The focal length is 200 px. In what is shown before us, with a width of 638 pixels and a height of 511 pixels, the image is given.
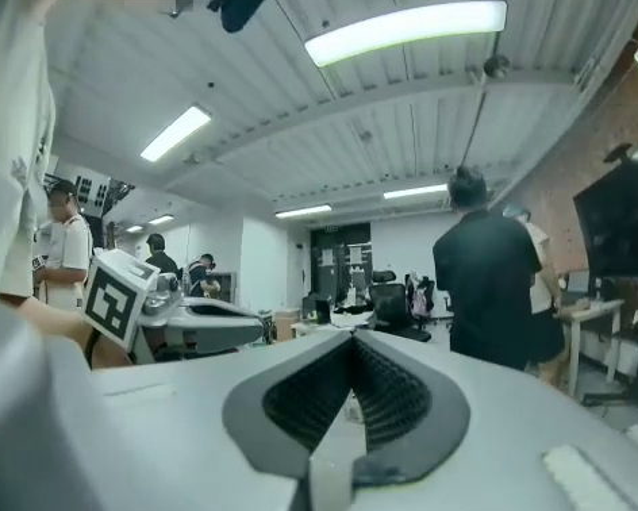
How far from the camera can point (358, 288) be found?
3.24m

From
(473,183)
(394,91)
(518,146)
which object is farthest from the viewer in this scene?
(518,146)

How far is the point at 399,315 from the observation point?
2.30 metres

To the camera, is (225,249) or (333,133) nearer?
(333,133)

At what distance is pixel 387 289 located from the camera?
7.889 ft

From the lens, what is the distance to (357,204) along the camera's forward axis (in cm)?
395.0

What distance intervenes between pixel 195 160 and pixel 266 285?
2.71 m

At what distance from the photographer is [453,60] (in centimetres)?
94.0

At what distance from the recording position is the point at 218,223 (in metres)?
4.03

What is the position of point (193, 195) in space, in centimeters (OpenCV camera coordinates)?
(-248.4, -110.5, 365.7)

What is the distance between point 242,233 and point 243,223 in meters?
0.19

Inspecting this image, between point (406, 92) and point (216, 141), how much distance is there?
87.94 inches

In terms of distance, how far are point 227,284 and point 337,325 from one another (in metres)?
2.58

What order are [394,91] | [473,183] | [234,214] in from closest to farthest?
[473,183] → [394,91] → [234,214]

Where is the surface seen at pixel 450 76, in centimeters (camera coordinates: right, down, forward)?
(104.8, -148.3, 106.5)

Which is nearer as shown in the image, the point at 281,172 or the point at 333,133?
the point at 333,133

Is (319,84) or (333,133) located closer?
(319,84)

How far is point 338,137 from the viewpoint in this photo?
2166mm

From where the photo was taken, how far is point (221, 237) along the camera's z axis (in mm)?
3956

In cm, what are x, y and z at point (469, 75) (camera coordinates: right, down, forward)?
(120.1, -148.7, 98.8)

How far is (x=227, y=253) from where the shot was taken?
12.554ft

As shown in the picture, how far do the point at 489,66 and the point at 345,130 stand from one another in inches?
62.75

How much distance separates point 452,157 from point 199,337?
331.6 centimetres
